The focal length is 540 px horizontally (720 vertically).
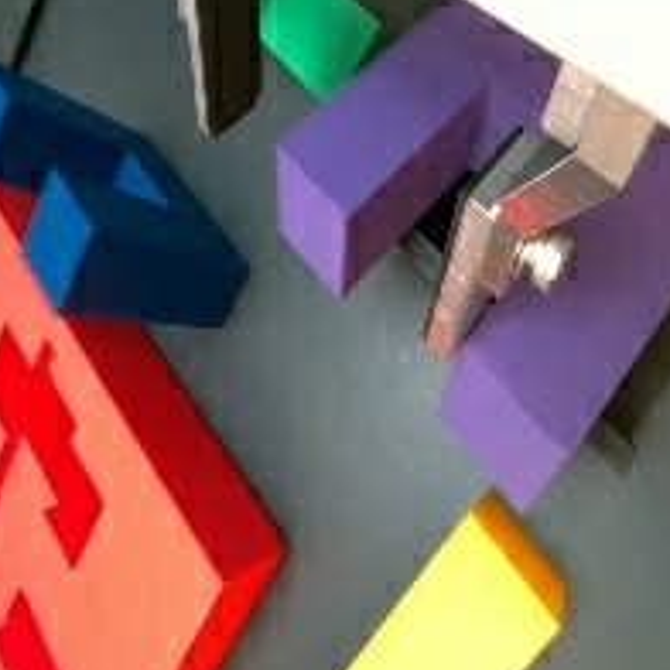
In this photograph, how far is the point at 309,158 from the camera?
15.5cm

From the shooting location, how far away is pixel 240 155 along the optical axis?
0.908 ft

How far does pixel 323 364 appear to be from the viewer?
25.4cm

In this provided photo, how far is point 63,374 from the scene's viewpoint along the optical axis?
0.253 meters

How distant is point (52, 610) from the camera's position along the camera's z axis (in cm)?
25.2

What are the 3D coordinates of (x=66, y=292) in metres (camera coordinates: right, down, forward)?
(-0.098, -0.012, 0.188)

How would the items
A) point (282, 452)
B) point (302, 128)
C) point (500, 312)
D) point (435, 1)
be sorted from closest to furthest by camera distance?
point (500, 312), point (302, 128), point (435, 1), point (282, 452)

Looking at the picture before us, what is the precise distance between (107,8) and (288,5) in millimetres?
176

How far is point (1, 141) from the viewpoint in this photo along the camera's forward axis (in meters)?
0.213

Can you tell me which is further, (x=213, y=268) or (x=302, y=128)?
(x=213, y=268)

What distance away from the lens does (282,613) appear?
26.0 centimetres

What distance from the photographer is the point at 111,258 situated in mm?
196

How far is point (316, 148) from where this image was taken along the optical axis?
157mm

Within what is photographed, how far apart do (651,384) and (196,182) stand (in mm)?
222

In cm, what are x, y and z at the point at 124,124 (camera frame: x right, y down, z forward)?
(-12.8, -9.6, 31.4)

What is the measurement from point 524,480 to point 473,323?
0.111ft

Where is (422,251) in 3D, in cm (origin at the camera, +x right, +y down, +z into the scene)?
(2.9, -2.2, 18.5)

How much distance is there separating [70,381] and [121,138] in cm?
9.7

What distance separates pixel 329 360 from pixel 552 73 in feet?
0.421

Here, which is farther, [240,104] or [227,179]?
[227,179]

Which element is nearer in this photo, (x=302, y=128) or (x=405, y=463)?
(x=302, y=128)

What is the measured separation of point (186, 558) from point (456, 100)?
0.544 feet

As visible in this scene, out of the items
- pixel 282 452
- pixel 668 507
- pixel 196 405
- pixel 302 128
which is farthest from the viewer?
pixel 196 405
